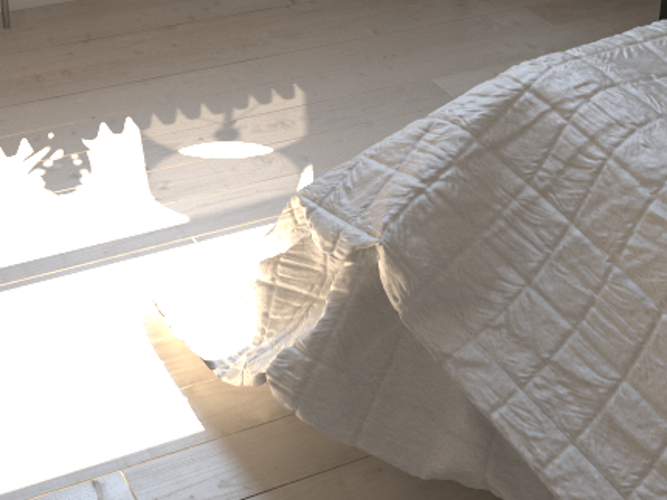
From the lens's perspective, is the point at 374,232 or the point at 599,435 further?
the point at 374,232

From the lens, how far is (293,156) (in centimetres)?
238

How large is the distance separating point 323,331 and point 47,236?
719 mm

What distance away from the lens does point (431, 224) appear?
151cm

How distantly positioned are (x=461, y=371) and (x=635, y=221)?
24 cm

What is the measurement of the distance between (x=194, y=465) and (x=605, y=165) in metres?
0.65

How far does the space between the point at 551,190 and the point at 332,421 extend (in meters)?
0.36

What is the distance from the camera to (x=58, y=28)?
2.82m

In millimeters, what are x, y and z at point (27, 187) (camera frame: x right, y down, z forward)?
(-504, -105, 2283)

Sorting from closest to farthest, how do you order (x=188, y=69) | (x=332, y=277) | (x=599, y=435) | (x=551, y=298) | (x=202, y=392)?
(x=599, y=435) < (x=551, y=298) < (x=332, y=277) < (x=202, y=392) < (x=188, y=69)

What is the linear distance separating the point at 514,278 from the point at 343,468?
381 millimetres

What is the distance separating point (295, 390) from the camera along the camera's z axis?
159cm

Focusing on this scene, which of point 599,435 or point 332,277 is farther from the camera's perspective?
point 332,277

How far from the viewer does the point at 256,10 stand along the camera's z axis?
2.92 m

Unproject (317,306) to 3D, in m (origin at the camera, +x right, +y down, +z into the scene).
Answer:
(-0.02, 0.07, 1.71)

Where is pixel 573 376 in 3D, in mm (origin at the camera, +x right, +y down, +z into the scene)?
(241, 126, 1401)

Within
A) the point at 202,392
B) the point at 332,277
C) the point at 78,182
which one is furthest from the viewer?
the point at 78,182

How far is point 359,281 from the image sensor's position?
5.25 feet

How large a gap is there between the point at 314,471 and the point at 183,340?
26cm

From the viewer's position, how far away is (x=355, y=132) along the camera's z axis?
246cm

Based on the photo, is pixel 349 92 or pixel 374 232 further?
pixel 349 92

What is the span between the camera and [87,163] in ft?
7.71

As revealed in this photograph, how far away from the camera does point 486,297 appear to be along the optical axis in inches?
58.9
